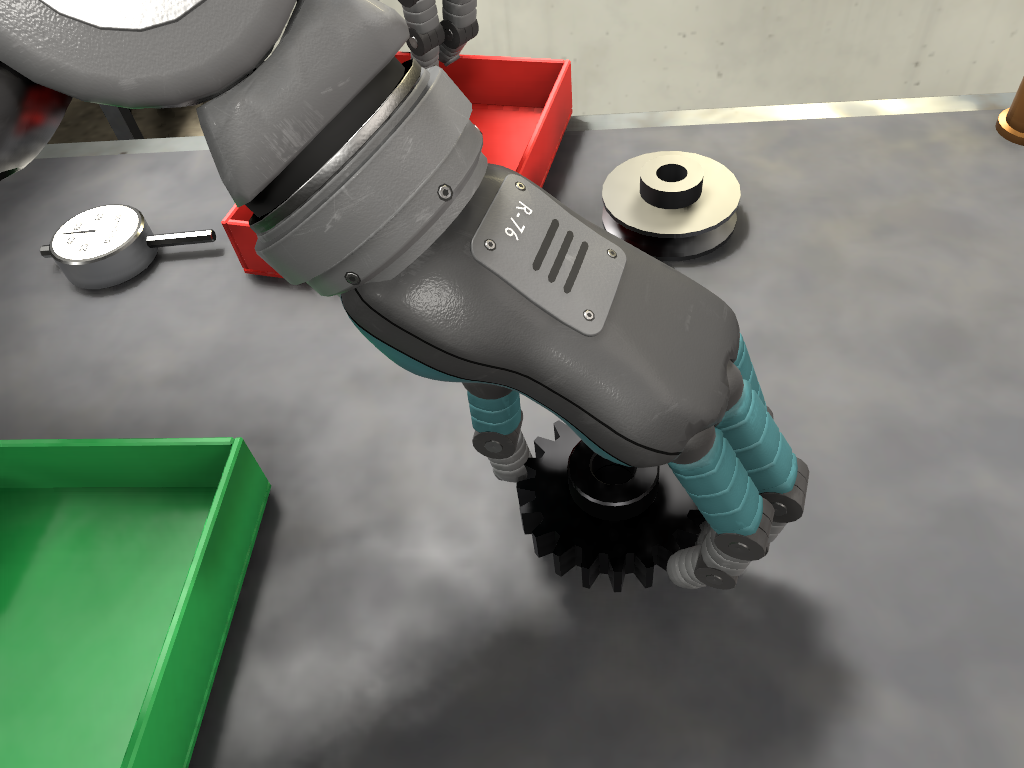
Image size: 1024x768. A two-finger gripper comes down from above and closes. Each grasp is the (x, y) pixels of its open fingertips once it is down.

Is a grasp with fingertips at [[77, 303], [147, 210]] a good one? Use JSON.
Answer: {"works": true}

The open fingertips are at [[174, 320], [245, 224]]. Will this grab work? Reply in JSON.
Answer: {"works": false, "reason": "slips"}

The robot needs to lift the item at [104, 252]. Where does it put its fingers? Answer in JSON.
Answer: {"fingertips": [[74, 303], [154, 211]]}

